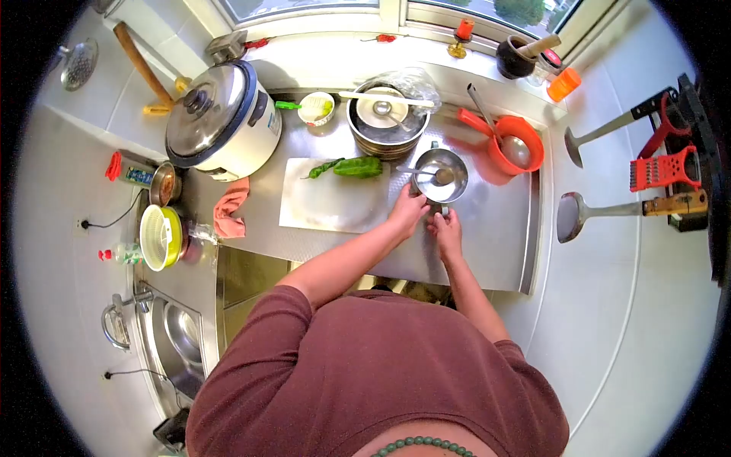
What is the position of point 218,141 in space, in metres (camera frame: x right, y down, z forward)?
(-0.336, -0.190, 0.411)

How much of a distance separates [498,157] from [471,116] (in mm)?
172

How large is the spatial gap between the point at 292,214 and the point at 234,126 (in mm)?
286

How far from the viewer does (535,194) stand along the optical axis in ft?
1.886

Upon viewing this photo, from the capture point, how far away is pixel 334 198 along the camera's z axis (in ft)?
1.986

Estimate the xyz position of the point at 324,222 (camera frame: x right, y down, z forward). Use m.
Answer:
(-0.125, -0.014, 0.611)

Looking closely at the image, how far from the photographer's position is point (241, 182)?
628mm

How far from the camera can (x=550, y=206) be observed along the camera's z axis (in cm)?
52.3

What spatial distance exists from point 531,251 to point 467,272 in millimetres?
306

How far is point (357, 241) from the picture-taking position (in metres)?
0.405

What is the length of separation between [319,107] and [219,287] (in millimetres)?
668

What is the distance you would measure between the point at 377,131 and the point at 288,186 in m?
0.286

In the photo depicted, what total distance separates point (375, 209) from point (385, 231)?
198 mm

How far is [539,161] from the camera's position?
516mm

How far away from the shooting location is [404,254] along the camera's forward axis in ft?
2.515

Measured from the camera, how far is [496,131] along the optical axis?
1.729ft

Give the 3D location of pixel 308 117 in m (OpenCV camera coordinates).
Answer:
(-0.183, -0.321, 0.613)

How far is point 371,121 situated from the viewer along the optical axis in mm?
560
